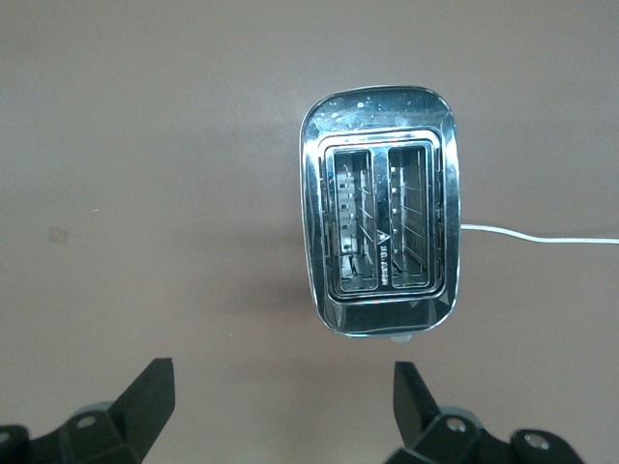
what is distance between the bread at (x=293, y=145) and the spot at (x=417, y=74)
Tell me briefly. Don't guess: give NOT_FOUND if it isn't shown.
NOT_FOUND

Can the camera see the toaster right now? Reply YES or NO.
YES

